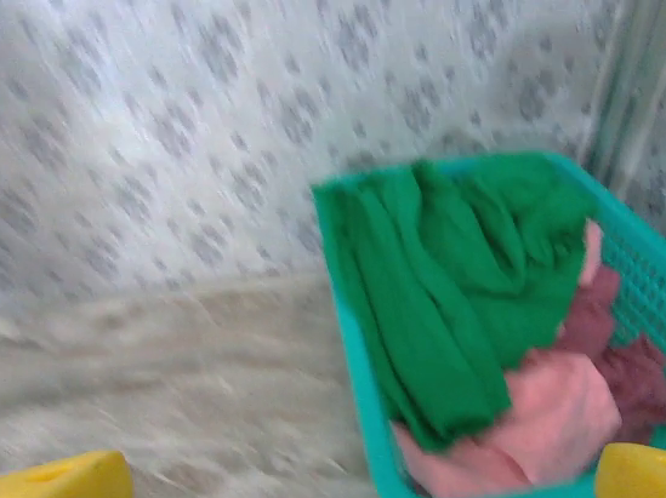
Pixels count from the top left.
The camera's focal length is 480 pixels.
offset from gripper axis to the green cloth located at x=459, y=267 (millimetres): right 77; down 68
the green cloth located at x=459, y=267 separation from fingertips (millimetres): 290
